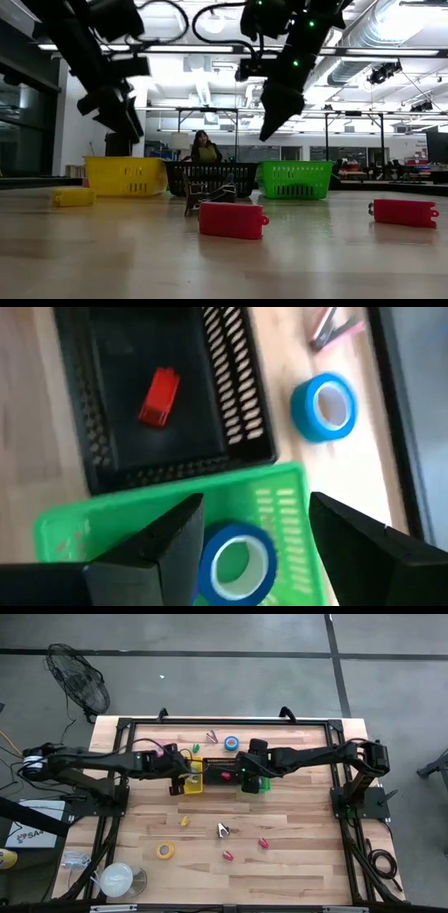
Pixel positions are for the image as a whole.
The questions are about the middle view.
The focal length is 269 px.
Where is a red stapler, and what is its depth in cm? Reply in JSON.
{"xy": [158, 396], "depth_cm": 17.7}
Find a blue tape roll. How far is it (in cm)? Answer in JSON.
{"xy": [235, 561], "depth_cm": 21.1}
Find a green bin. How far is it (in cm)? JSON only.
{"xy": [74, 527], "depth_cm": 15.2}
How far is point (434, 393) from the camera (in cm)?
183.2
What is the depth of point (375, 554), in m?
0.065
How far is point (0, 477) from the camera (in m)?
0.157
